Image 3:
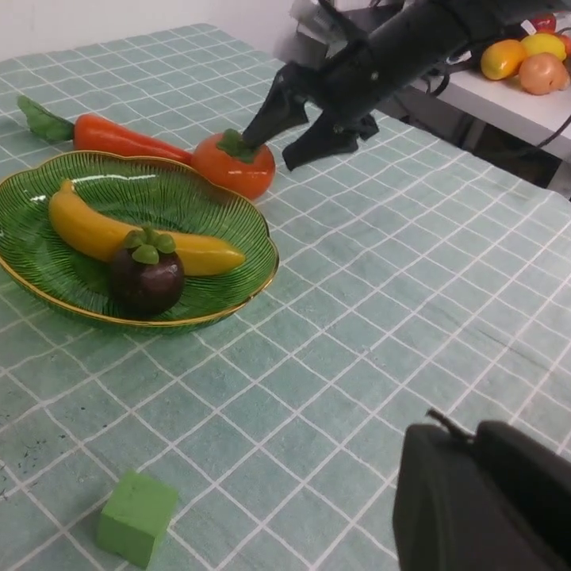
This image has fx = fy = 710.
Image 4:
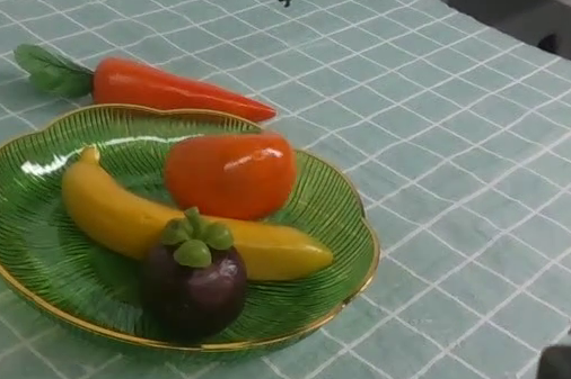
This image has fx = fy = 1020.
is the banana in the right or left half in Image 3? Left
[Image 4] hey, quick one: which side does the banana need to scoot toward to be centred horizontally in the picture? Right
